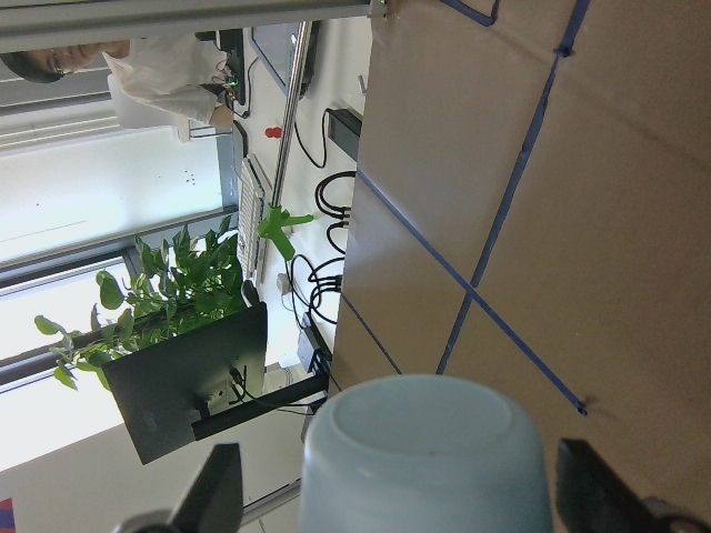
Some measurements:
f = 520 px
**the white cup less than 0.02 meters from the end effector fingertips**
No.

